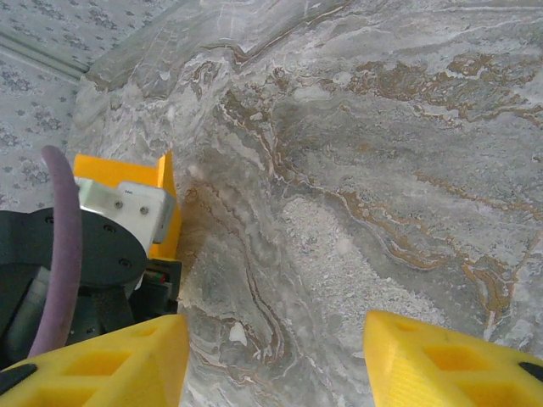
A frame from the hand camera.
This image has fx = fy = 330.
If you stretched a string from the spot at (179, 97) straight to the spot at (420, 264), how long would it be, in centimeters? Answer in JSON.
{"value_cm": 35.2}
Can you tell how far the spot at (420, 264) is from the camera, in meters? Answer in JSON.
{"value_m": 0.207}
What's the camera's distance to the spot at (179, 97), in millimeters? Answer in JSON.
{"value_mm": 425}
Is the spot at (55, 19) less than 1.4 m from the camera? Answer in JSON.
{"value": true}
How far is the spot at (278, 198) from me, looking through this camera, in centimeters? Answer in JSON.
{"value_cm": 29.0}
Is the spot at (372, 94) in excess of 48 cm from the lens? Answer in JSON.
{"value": false}
